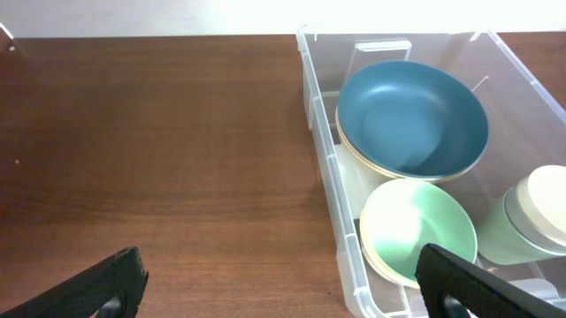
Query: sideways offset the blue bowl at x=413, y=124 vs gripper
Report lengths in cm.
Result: Right: 20.1 centimetres
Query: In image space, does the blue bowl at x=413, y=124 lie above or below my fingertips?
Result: Above
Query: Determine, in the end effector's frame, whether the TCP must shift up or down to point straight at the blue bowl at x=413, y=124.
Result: Down
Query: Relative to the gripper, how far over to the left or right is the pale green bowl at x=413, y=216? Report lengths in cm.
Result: Right: 17.1 centimetres
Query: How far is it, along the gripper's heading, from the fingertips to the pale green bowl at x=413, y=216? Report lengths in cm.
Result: 23.6 centimetres
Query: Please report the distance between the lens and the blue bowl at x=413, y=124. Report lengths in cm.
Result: 44.5 centimetres
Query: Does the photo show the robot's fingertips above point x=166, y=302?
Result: Yes
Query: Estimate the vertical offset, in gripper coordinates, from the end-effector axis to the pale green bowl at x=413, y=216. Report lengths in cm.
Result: Down: 16.2 centimetres
